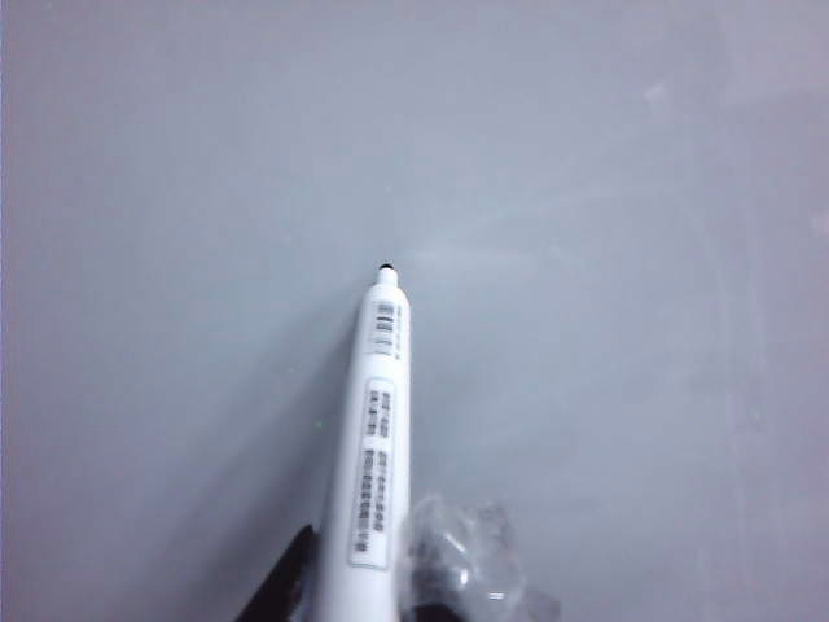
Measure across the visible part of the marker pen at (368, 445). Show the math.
Real size: about 1.3 cm
Edges: (340, 442), (410, 450)
Size in pixels = sqrt((410 - 340)^2 + (450 - 442)^2) = 70 px
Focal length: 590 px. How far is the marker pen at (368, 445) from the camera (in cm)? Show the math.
Depth = focal length * real size / size in pixels = 590 * 1.3 / 70 = 11.0 cm
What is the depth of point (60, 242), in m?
0.194
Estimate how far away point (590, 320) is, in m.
0.171
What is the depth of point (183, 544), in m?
0.218
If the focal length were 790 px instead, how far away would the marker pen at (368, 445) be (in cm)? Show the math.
Depth = focal length * real size / size in pixels = 790 * 1.3 / 70 = 14.7 cm
